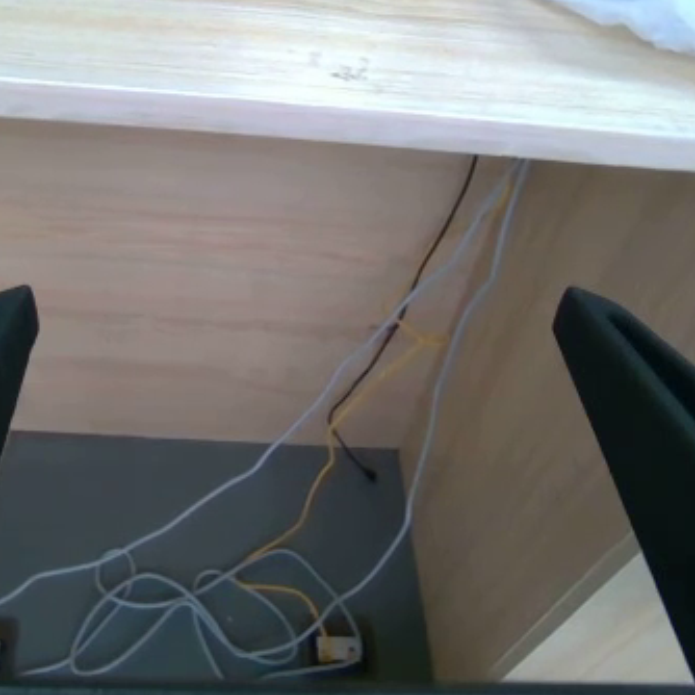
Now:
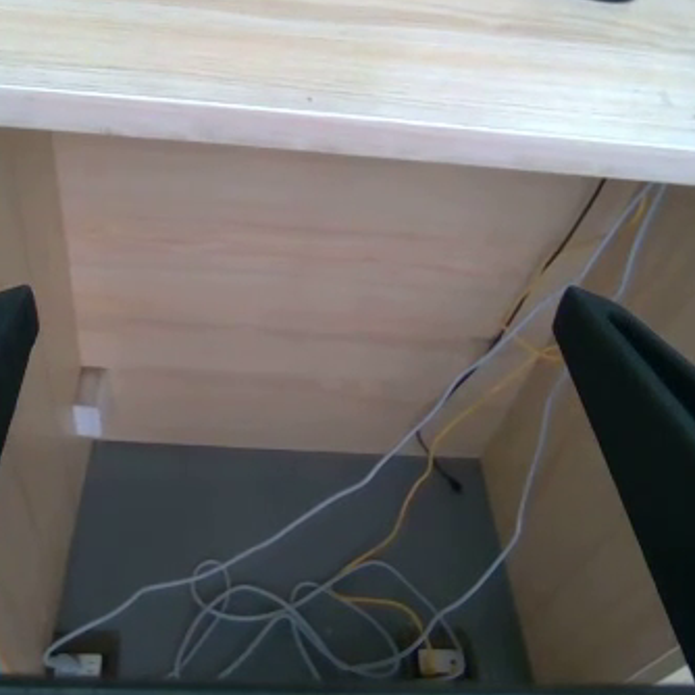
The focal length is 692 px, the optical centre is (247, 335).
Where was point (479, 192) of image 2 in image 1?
[351, 177]
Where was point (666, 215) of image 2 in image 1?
[527, 197]
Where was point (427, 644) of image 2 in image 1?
[322, 630]
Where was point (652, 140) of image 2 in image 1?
[272, 96]
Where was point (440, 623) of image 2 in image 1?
[338, 609]
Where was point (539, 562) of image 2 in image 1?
[438, 550]
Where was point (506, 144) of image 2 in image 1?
[125, 102]
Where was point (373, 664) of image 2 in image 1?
[269, 651]
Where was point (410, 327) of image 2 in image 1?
[305, 315]
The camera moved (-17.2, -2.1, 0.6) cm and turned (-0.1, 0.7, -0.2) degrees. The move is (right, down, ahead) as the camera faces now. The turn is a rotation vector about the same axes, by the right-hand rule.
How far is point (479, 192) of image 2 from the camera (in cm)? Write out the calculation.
In image 1: (351, 177)
Lens distortion: small
Without the rotation = (351, 177) rotated by (0.1, -0.7, 0.2) degrees = (343, 176)
Shift in x = 343 - 479 = -136 px
Pixels from centre = 343 - 247 = 96 px
Depth = (focal length * move right - pixels from centre * move ahead) / shift = (692 * (-17.2) - 96 * 0.6) / (-136) = (-11902.4 - 57.6) / (-136) = -11960 / (-136) = 87.9 cm
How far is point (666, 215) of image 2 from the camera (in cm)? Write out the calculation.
In image 1: (527, 197)
Lens distortion: small
Without the rotation = (527, 197) rotated by (0.1, -0.7, 0.2) degrees = (518, 197)
Shift in x = 518 - 666 = -148 px
Pixels from centre = 518 - 247 = 271 px
Depth = (focal length * move right - pixels from centre * move ahead) / shift = (692 * (-17.2) - 271 * 0.6) / (-148) = (-11902.4 - 162.6) / (-148) = -12065 / (-148) = 81.5 cm
